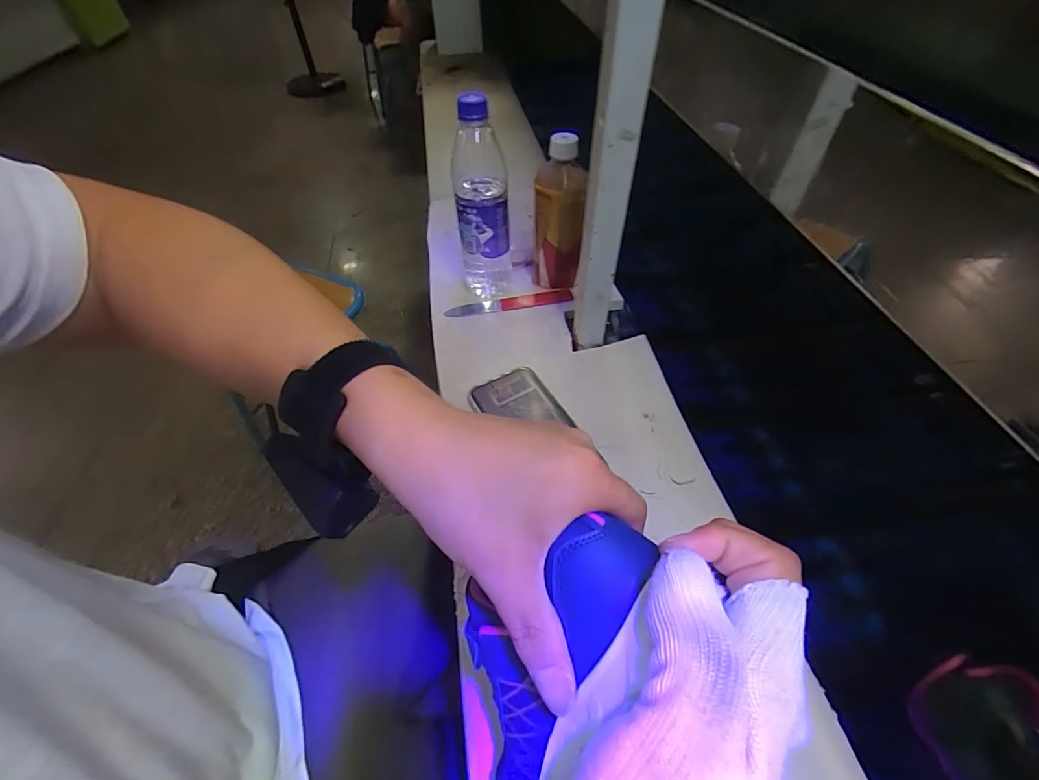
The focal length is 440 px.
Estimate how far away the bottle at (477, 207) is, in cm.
53.3
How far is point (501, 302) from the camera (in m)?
0.59
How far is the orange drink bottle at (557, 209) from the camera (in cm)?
55.7
